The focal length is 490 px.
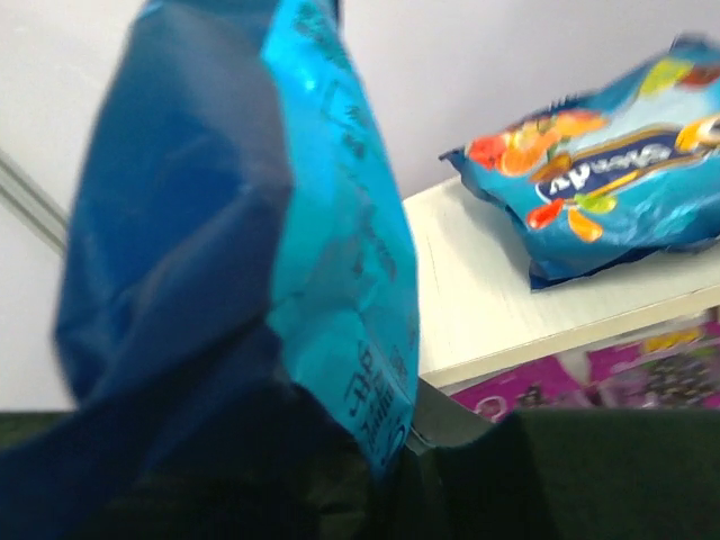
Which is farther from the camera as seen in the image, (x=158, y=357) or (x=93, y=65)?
(x=93, y=65)

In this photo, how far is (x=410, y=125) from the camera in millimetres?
498

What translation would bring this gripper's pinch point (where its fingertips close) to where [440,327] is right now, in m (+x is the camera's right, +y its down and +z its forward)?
(0.063, 0.016, 0.161)

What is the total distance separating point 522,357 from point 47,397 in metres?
0.463

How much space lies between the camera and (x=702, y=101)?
28.6 centimetres

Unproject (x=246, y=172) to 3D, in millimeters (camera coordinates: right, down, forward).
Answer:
(-13, -11, 53)

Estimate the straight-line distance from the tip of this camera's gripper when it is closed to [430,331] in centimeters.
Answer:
17.4

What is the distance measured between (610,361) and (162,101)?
51.7 centimetres

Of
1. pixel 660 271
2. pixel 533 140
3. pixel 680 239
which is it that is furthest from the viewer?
pixel 533 140

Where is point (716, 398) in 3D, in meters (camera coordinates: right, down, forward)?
(0.289, 0.105, 0.410)

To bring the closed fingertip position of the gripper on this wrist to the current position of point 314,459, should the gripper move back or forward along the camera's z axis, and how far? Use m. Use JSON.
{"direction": "back", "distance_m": 0.087}

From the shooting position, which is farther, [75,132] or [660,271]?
[75,132]

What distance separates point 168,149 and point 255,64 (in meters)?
0.022

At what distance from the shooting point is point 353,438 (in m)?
0.064

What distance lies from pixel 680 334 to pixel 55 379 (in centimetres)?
62.5

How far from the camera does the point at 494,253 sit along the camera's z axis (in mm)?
334

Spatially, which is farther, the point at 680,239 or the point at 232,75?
the point at 680,239

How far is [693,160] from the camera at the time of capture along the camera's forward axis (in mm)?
259

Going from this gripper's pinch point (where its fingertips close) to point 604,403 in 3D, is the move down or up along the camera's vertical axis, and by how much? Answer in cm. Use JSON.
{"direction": "down", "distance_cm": 10.4}

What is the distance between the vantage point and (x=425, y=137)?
1.661 feet

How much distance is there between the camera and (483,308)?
0.305 metres

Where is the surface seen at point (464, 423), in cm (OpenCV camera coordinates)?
(1.7, 2.5, 7.8)

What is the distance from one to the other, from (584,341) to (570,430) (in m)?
0.264

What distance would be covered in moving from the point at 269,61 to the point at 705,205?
0.247m

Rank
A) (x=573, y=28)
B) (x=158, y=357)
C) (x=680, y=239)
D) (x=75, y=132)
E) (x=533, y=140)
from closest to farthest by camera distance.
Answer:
1. (x=158, y=357)
2. (x=680, y=239)
3. (x=533, y=140)
4. (x=573, y=28)
5. (x=75, y=132)

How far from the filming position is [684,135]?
0.273m

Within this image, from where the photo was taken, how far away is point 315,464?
6.2cm
